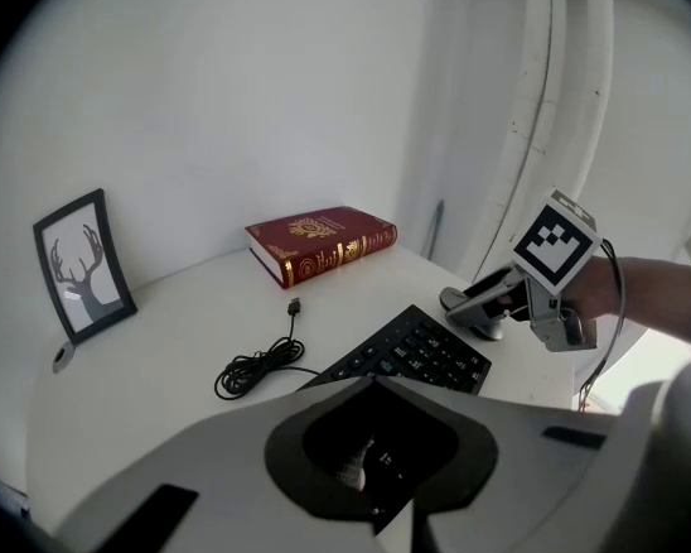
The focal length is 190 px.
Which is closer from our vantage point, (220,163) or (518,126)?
(220,163)

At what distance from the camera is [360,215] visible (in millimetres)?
447

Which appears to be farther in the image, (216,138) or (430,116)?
(430,116)

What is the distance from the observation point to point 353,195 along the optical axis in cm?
50.9

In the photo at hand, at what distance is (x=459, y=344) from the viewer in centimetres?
19.6

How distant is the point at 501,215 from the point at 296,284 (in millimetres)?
646

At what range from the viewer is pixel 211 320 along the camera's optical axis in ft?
0.760

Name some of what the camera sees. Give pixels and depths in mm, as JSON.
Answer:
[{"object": "keyboard", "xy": [410, 351], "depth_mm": 190}]

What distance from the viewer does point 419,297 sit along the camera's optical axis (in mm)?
287

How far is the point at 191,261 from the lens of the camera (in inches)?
12.83

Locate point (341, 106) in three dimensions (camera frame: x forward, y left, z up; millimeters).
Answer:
(348, 20, 384)

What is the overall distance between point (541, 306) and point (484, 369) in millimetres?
94

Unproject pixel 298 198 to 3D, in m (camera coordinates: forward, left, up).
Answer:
(0.415, 0.110, 0.176)

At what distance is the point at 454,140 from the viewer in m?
0.642

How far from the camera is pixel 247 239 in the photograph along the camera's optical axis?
38.5 cm

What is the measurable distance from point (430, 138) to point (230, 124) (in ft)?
2.138

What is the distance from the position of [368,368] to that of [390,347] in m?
0.035

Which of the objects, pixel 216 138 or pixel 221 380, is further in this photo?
pixel 216 138
